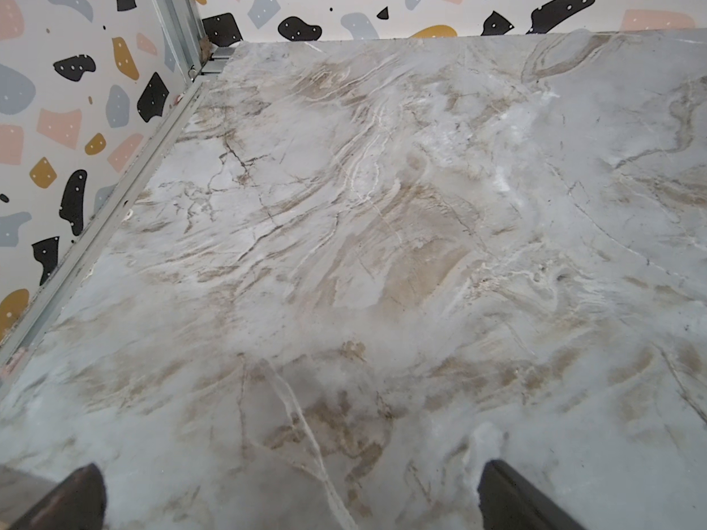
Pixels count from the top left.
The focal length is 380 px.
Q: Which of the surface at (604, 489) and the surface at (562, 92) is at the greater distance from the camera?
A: surface at (562, 92)
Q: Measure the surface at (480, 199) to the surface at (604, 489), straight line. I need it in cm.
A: 16
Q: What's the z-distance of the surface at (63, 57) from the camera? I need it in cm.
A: 30
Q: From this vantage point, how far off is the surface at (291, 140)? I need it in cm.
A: 32
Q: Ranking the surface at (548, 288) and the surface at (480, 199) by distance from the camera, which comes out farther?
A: surface at (480, 199)
